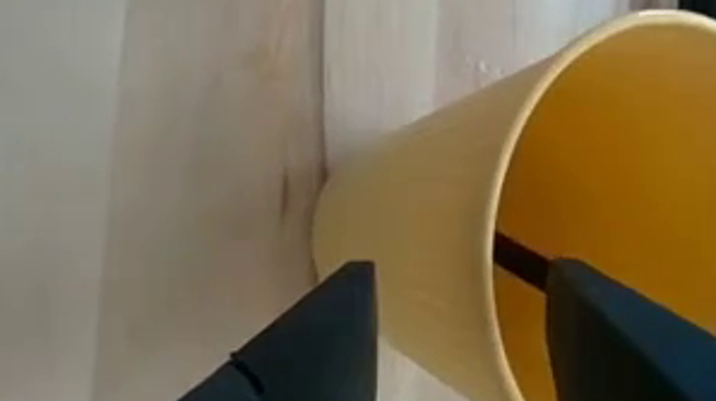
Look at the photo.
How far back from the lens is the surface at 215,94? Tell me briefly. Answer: The distance between the lens and the surface at 215,94 is 202 millimetres.
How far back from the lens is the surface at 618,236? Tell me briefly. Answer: The distance between the lens and the surface at 618,236 is 177 millimetres.
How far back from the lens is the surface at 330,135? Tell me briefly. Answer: The distance between the lens and the surface at 330,135 is 215 millimetres.
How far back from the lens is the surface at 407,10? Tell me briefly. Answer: The distance between the lens and the surface at 407,10 is 224 millimetres.
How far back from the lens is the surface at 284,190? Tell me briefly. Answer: The distance between the lens and the surface at 284,190 is 210 millimetres.
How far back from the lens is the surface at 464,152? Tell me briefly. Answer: The distance between the lens and the surface at 464,152 is 123 millimetres.
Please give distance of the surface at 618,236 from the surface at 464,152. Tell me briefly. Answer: Measured point to point, the surface at 618,236 and the surface at 464,152 are 70 millimetres apart.
